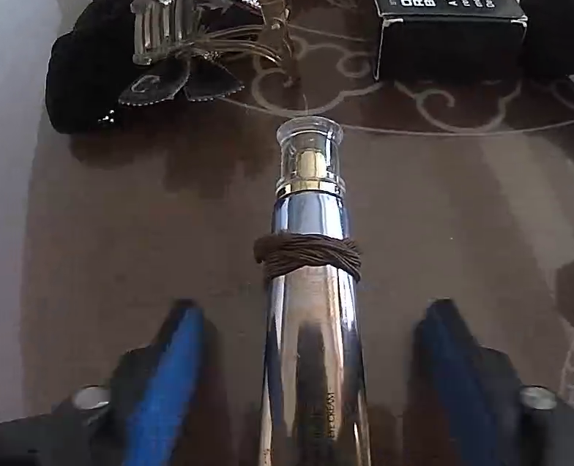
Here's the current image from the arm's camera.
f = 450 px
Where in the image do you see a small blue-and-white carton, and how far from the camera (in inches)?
I can't answer that: there isn't a small blue-and-white carton in the photo.

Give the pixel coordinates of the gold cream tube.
x=314, y=420

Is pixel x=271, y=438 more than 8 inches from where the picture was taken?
No.

